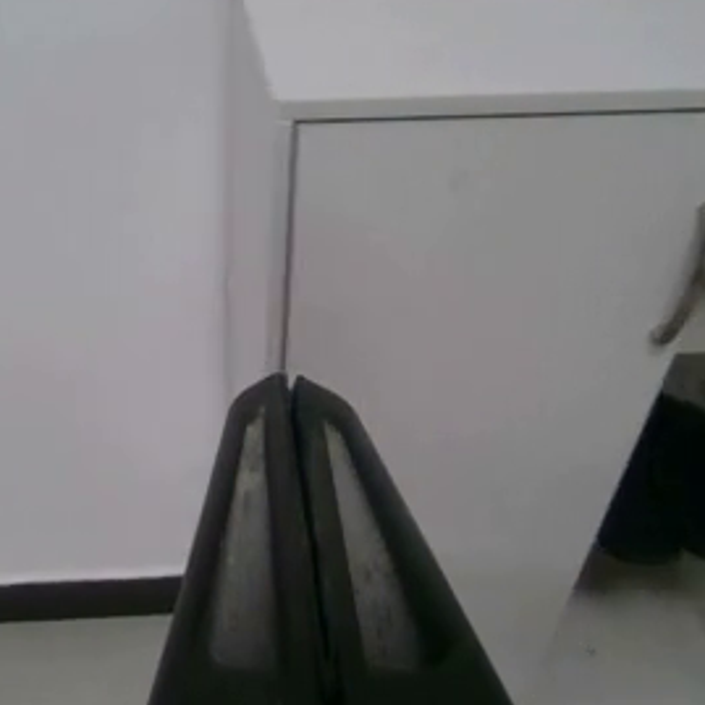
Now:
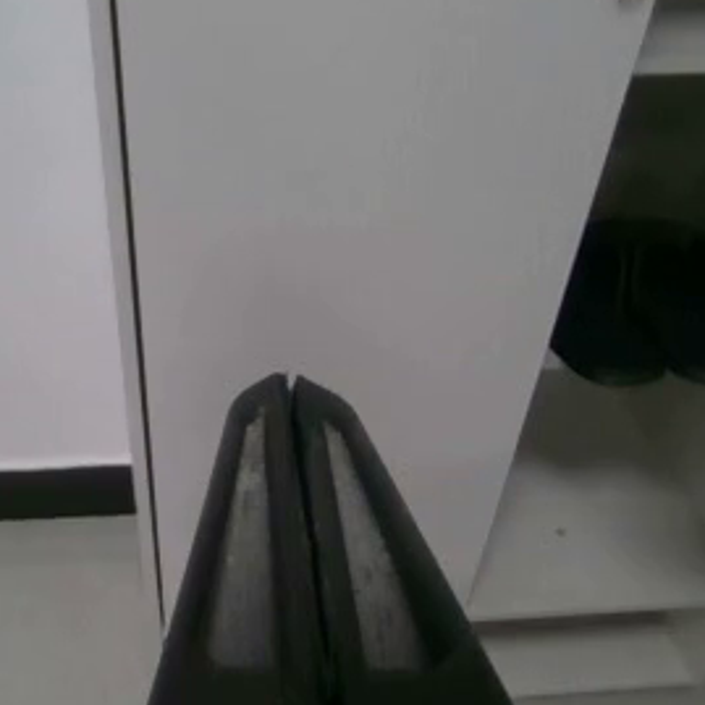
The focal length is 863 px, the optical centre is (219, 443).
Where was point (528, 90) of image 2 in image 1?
[594, 410]
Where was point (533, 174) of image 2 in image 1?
[594, 456]
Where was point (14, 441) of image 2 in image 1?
[118, 557]
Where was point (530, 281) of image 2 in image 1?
[587, 519]
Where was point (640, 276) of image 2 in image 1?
[667, 461]
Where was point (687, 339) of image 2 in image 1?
out of view
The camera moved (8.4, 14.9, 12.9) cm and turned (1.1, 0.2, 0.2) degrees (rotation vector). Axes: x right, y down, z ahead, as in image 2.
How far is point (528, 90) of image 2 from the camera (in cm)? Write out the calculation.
Match in image 1: (594, 410)
Lens distortion: small
Without the rotation = (594, 410) rotated by (-1.1, -0.2, -0.2) degrees = (590, 425)
Shift in y = 425 − 90 = 335 px
Pixels from centre = 425 − 443 = -18 px
Depth = (focal length × move down − pixels from centre × move ahead) ÷ shift = (863 × 14.9 − (-18) × 12.9) ÷ 335 = (12858.7 − (-232.2)) ÷ 335 = 13090.9 ÷ 335 = 39.1 cm
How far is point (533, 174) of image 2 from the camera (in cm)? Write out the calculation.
Match in image 1: (594, 456)
Lens distortion: small
Without the rotation = (594, 456) rotated by (-1.1, -0.2, -0.2) degrees = (591, 471)
Shift in y = 471 − 174 = 297 px
Pixels from centre = 471 − 443 = 28 px
Depth = (focal length × move down − pixels from centre × move ahead) ÷ shift = (863 × 14.9 − 28 × 12.9) ÷ 297 = (12858.7 − 361.2) ÷ 297 = 12497.5 ÷ 297 = 42.1 cm
